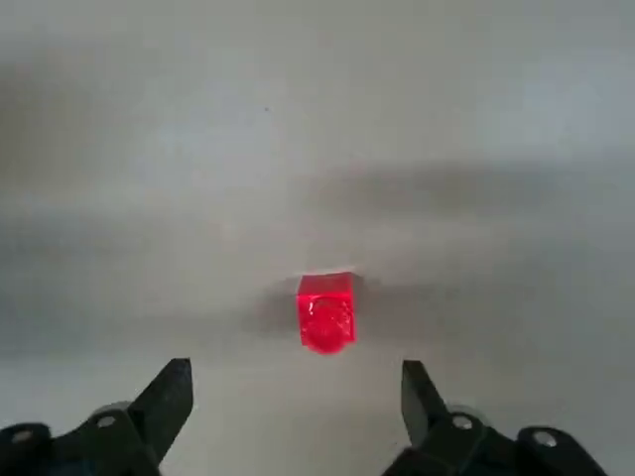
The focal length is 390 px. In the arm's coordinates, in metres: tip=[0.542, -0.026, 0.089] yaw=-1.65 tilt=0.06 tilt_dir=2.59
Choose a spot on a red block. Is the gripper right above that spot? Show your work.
Red block: at (325, 312)
Spot straight below the gripper: (308, 316)
Gap right in the image ≈ 0.010 m
Gap up in the image ≈ 0.002 m
Image right, in the arm's axes = (cos(yaw), sin(yaw)) = (cos(-1.65), sin(-1.65)) = (-0.079, -0.997)
Image up, in the arm's axes = (-sin(yaw), cos(yaw)) = (0.997, -0.079)
Move = gap right × image right + gap up × image up = 0.010 × (-0.079, -0.997) + 0.002 × (0.997, -0.079) = (0.001, -0.010) m
New position = tip + move = (0.542, -0.026) + (0.001, -0.010) = (0.543, -0.036) m
Length of the move = √(0.001² + (-0.010)²) = 0.010 m
Lined up (within 0.02 m)? 0.010 < 0.02, so yes
